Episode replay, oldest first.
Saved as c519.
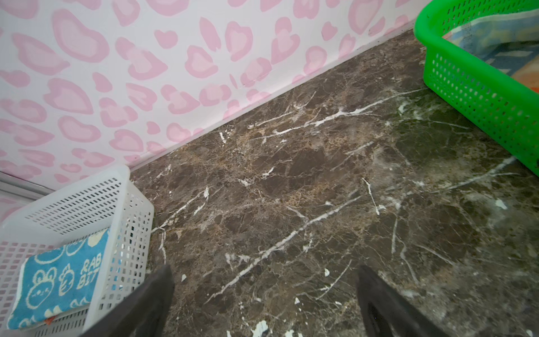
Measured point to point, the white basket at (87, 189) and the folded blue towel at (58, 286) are 18.9cm apart.
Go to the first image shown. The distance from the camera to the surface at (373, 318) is 8.1cm.
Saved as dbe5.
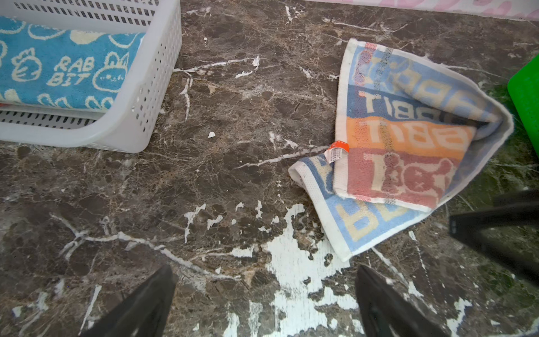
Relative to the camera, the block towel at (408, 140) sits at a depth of 24.3cm.
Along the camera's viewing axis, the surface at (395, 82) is 29.6cm out.
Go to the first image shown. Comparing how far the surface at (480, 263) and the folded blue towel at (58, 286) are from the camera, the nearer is the surface at (480, 263).
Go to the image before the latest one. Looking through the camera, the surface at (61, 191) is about 37.1cm away.
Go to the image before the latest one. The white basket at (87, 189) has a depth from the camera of 36.9cm.
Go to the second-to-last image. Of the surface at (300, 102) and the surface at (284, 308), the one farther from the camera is the surface at (300, 102).
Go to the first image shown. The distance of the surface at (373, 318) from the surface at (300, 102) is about 38.3cm.
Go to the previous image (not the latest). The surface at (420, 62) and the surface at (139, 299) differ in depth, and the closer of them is the surface at (139, 299).
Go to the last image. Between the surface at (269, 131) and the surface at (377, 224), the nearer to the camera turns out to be the surface at (377, 224).
